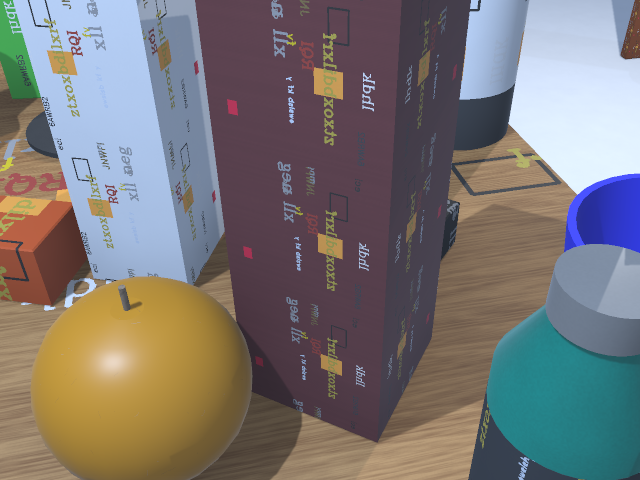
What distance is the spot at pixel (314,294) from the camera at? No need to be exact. 0.25 m
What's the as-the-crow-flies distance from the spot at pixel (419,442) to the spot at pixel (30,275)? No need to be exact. 0.21 m
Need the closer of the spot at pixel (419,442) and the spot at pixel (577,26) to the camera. the spot at pixel (419,442)
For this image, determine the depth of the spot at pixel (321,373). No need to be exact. 0.27 m
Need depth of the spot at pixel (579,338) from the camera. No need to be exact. 0.17 m
